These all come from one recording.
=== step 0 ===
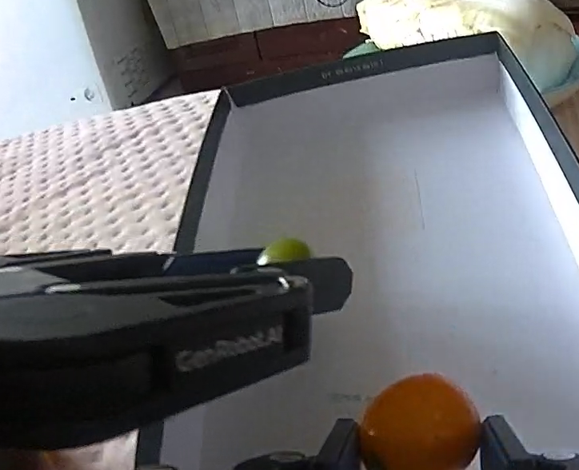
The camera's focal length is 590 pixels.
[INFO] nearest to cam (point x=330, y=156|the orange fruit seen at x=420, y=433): orange fruit seen at x=420, y=433
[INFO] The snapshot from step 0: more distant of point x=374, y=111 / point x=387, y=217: point x=374, y=111
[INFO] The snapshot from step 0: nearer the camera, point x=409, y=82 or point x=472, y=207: point x=472, y=207
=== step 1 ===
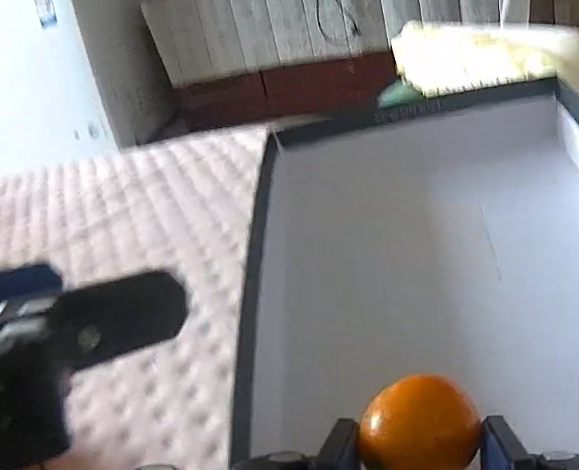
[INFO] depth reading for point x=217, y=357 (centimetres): 30.3
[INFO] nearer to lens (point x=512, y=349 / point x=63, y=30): point x=512, y=349
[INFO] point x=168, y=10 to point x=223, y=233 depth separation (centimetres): 144.8
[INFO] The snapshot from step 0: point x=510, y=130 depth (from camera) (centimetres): 31.6
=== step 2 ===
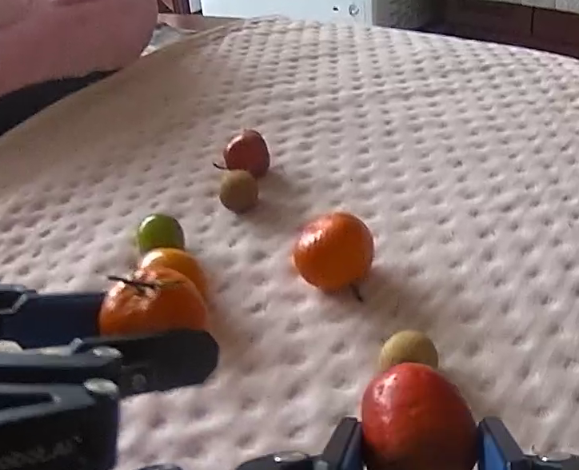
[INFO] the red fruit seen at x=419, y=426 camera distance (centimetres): 12.4
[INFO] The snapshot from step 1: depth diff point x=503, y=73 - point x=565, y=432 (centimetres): 19.1
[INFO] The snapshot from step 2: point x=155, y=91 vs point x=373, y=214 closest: point x=373, y=214
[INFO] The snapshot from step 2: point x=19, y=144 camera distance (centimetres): 52.4
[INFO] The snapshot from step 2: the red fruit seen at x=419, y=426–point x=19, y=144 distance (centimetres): 51.2
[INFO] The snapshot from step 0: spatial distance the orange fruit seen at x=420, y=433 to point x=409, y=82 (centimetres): 26.6
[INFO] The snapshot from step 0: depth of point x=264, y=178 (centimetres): 33.6
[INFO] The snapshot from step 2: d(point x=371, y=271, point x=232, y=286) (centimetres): 7.2
